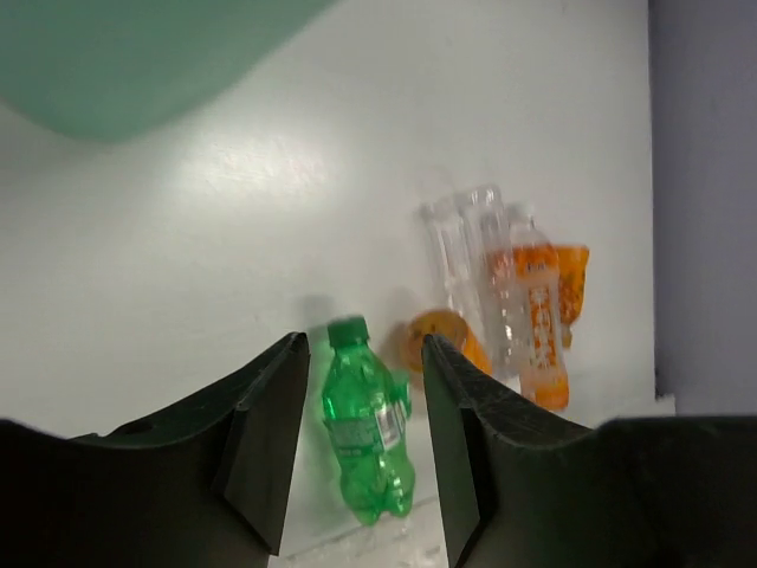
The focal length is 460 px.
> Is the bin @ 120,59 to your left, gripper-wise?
yes
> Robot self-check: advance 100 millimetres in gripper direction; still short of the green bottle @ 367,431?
no
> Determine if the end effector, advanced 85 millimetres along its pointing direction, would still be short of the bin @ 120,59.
yes
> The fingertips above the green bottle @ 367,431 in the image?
yes
